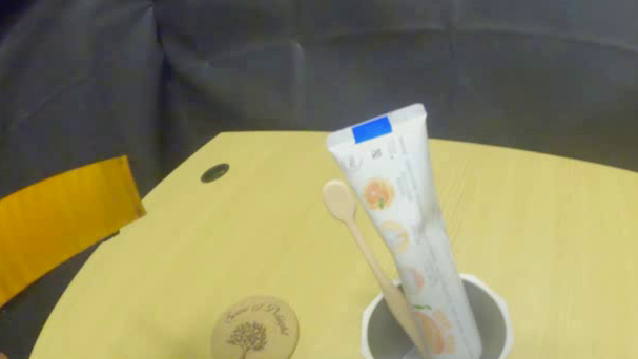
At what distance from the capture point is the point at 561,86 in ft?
1.222

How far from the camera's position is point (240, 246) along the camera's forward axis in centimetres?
41.2

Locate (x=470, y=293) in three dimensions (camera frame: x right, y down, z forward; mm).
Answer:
(83, 72, 164)

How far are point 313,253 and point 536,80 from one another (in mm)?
401

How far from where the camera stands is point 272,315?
303 millimetres

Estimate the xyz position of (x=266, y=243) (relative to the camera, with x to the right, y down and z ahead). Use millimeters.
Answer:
(-66, 83, 402)

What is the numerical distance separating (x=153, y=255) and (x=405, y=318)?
1.383 ft

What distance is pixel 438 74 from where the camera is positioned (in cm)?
49.2

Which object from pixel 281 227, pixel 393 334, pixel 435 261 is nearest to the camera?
pixel 435 261

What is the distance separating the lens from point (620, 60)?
0.292 meters

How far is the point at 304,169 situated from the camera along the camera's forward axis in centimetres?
53.3

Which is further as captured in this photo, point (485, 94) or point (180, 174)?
point (180, 174)

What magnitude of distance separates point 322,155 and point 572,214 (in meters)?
0.388

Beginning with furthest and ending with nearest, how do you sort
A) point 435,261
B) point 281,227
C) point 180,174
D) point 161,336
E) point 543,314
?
1. point 180,174
2. point 281,227
3. point 161,336
4. point 543,314
5. point 435,261

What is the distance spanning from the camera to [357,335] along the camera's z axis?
0.259 m

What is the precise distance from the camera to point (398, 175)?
0.149m

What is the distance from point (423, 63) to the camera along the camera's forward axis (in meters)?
0.499

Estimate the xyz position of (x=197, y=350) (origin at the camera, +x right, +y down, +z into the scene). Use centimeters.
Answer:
(-14.1, 18.0, 29.2)

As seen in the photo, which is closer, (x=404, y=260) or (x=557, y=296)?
(x=404, y=260)

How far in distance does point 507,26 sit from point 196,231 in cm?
54.4

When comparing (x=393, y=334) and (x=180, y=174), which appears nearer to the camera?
(x=393, y=334)

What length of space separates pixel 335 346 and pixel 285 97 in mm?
601

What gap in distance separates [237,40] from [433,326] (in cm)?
77.2
